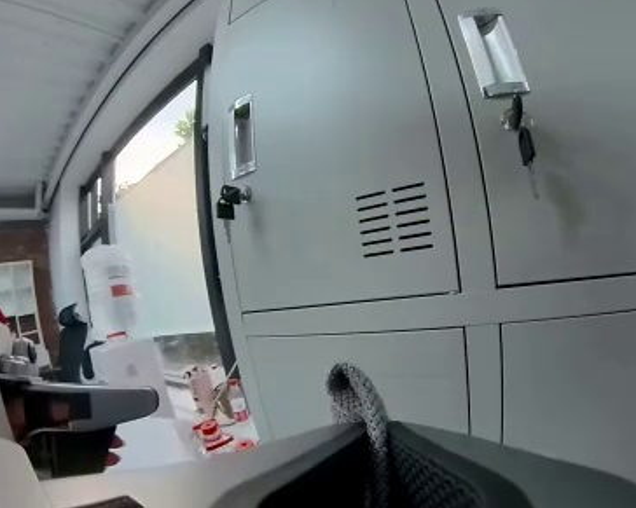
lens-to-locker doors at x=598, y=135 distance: 137mm
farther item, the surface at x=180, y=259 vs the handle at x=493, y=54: the surface at x=180, y=259
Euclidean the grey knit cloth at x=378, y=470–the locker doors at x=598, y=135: 288mm
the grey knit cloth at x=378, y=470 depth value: 81mm
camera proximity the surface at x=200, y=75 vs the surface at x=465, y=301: the surface at x=465, y=301
